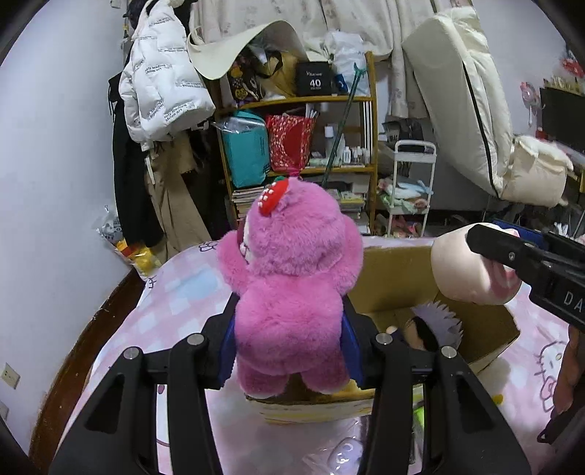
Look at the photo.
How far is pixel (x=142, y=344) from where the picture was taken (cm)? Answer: 26.8 centimetres
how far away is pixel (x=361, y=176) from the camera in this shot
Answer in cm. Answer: 102.3 centimetres
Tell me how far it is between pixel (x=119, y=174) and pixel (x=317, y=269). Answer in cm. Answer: 98.8 centimetres
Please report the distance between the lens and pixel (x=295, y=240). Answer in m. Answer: 0.090 metres
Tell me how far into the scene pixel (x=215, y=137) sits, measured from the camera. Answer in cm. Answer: 101.7 centimetres
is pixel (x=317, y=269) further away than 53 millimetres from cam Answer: Yes
